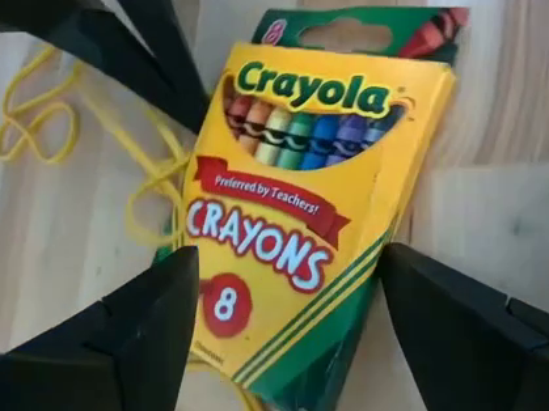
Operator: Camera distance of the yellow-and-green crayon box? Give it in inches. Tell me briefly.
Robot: 4.3 inches, roughly.
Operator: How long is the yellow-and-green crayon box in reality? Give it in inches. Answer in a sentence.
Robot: My estimate is 3.5 inches.
